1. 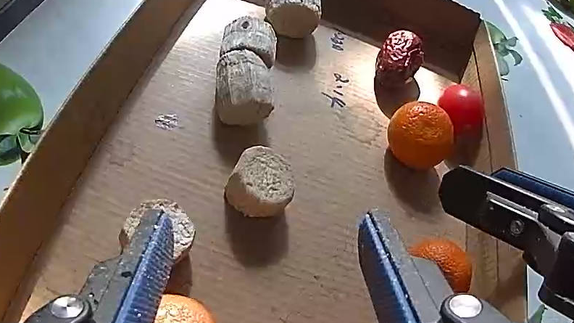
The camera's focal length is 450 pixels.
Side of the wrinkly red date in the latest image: right.
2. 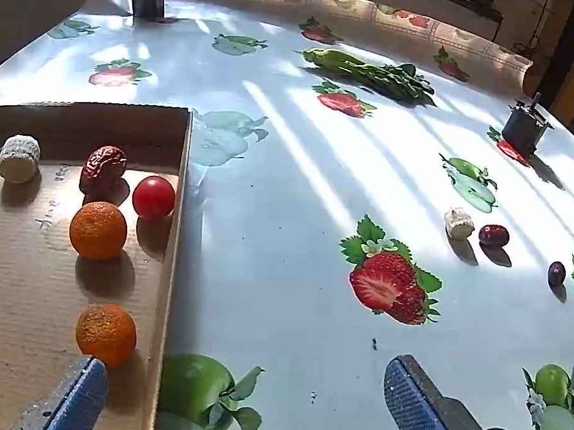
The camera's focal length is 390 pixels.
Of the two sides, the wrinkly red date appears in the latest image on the left.
